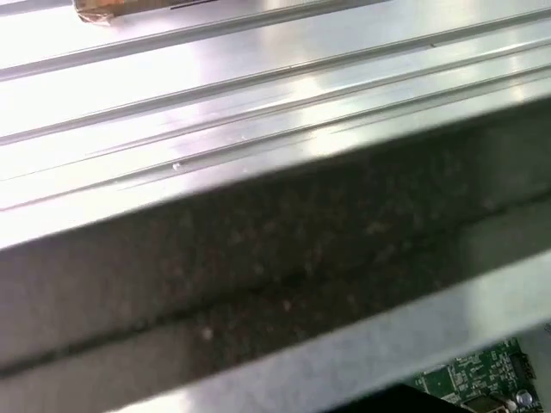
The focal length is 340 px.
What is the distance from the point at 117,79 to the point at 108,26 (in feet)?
0.115

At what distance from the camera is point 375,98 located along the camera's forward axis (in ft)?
0.725

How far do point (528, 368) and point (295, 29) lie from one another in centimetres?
24.1

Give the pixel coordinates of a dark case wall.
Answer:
(257, 258)

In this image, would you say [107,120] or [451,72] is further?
[451,72]

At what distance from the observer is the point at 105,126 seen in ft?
0.660

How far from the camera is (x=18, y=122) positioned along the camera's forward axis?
0.196 meters

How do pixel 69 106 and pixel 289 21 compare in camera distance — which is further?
pixel 289 21

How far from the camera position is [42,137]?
197 millimetres

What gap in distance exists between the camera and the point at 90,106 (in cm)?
20.1

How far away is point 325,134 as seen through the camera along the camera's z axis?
0.699ft

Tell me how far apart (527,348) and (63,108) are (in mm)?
299

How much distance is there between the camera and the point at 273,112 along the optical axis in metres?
0.213

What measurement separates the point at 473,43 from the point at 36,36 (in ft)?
0.930

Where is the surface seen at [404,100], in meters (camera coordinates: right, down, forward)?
(0.084, -0.073, 0.223)

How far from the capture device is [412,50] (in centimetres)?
22.8

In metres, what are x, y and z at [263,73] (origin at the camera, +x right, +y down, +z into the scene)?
(-0.008, -0.087, 0.215)
